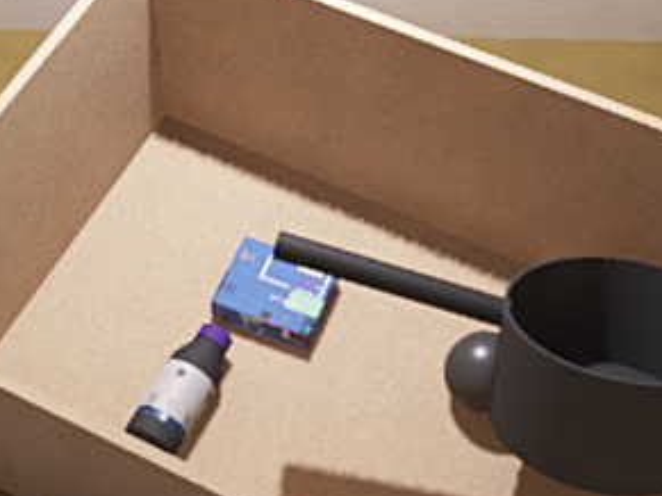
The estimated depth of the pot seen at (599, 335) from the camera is 943 millimeters.
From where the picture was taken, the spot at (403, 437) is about 964 millimeters away.
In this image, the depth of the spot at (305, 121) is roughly 1052 millimeters.
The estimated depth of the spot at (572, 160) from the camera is 939 millimeters.
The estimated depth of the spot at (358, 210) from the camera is 1090 millimeters.
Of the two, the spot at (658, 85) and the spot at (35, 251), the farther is the spot at (658, 85).
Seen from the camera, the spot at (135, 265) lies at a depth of 1045 millimeters.
